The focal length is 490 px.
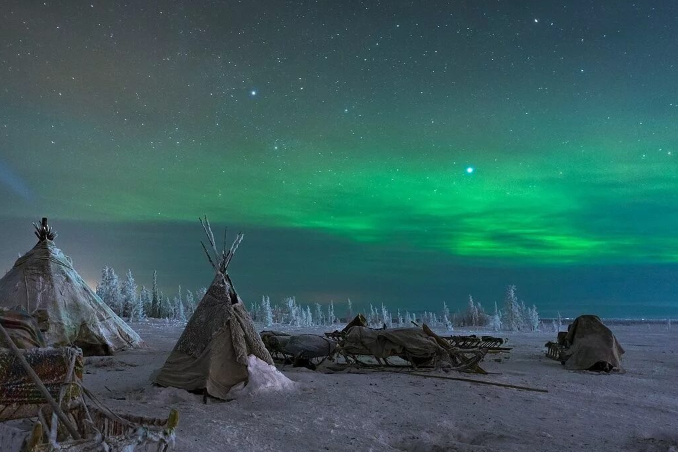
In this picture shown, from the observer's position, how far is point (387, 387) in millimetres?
10994

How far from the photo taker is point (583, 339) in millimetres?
15420

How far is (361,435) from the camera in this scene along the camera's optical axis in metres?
6.89

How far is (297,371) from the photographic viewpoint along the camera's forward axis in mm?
12981

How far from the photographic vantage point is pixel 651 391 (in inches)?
447

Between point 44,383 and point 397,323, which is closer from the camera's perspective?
point 44,383

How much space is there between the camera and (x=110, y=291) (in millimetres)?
54833

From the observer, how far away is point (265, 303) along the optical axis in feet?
178

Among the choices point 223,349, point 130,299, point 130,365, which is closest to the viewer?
point 223,349

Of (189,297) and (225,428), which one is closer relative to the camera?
(225,428)

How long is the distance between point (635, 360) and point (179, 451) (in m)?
17.6

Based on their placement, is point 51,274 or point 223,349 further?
point 51,274

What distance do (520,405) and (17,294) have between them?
49.4ft

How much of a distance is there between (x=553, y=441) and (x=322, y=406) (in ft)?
12.0

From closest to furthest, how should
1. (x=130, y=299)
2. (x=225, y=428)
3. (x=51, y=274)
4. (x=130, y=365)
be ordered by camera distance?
1. (x=225, y=428)
2. (x=130, y=365)
3. (x=51, y=274)
4. (x=130, y=299)

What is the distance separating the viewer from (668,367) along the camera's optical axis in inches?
638

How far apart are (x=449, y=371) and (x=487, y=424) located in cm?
593

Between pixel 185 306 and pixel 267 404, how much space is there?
59.4 metres

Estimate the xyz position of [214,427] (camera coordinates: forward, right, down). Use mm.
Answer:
(6867, -1823, 2941)

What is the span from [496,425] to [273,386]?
13.9 ft

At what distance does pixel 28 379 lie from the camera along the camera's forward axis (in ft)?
15.7

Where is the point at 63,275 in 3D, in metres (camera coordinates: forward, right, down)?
(16.48, -9.89, 1.78)

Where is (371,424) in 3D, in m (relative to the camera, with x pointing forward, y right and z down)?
(7.56, 0.47, 3.09)
